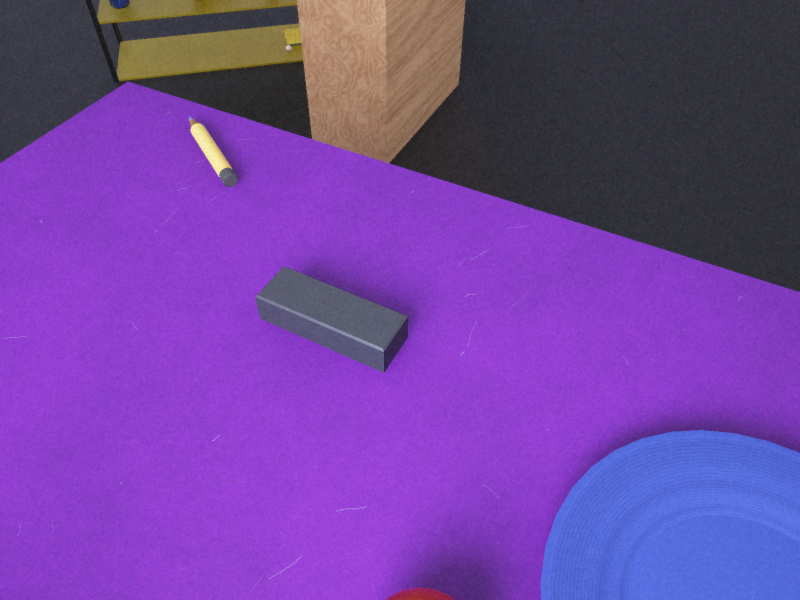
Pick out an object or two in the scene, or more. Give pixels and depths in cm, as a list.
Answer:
- marker (213,154): 59.1 cm

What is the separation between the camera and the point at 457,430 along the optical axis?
1.357ft

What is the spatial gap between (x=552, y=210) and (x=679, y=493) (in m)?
1.44

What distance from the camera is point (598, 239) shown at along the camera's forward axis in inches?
21.14

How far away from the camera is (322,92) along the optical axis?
180.0 centimetres

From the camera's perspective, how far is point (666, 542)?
0.36 meters

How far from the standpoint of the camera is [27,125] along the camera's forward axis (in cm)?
200.5

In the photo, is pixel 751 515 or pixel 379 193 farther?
pixel 379 193

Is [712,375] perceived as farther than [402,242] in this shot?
No

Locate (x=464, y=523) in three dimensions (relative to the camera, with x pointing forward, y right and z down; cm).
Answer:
(37.2, 3.8, 13.0)

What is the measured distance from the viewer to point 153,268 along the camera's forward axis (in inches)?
20.11

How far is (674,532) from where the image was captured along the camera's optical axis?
1.199 feet

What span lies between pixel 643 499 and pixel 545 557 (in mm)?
74

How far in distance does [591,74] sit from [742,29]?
2.449 ft

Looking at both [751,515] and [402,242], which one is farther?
[402,242]

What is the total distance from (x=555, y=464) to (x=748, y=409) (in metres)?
0.14

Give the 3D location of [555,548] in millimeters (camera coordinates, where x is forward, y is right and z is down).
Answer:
(346, 84, 135)

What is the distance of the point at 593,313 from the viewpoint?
48.2cm
